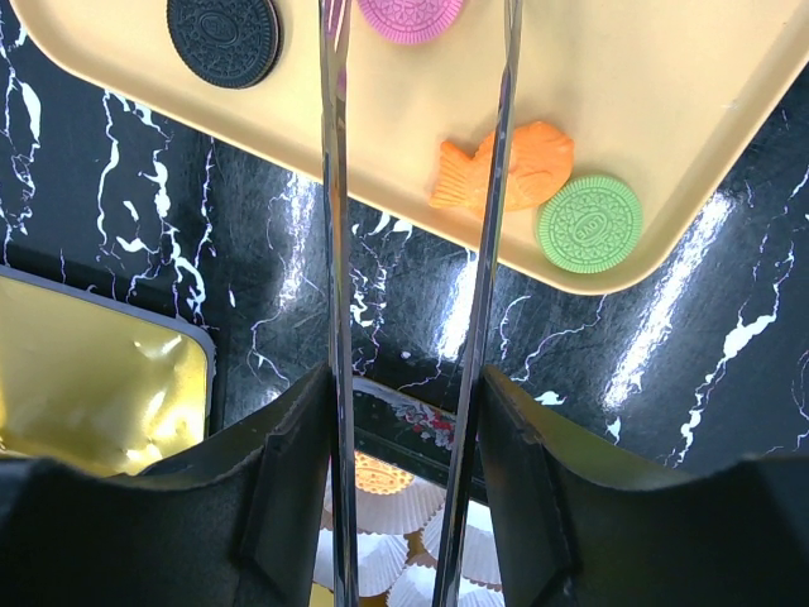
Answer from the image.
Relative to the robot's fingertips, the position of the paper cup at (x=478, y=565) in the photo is lower.
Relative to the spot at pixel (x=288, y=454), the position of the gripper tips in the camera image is higher.
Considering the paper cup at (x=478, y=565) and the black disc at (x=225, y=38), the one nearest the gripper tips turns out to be the black disc.
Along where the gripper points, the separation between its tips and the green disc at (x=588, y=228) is 86 mm.
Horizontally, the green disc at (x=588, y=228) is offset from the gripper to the right.
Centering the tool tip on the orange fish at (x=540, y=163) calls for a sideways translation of 55 mm to the right.
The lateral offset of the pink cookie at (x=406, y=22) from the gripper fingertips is 1 mm to the right.
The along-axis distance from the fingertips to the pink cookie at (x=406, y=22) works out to 132 mm.
